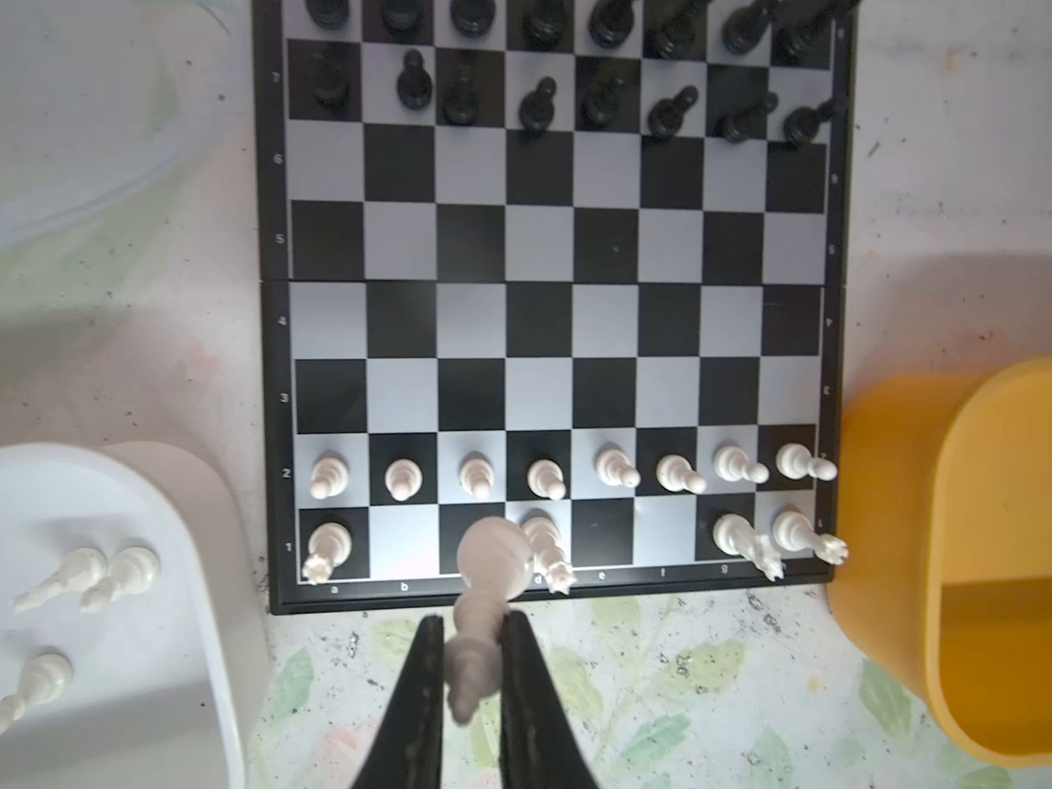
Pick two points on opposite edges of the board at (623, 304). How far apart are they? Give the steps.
Physical size ~ 27.9 cm
Endpoints: (262, 304), (842, 304)
Size in the image = 842 - 262 = 580 px
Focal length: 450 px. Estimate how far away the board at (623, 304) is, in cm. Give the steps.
Distance from the camera = focal length * physical size / size in the image = 450 * 27.9 / 580 = 21.6 cm
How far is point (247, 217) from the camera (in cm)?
21.3
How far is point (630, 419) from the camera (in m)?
0.22
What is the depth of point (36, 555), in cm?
21.0
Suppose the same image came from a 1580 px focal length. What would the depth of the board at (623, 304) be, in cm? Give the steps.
Distance from the camera = focal length * physical size / size in the image = 1580 * 27.9 / 580 = 76.0 cm
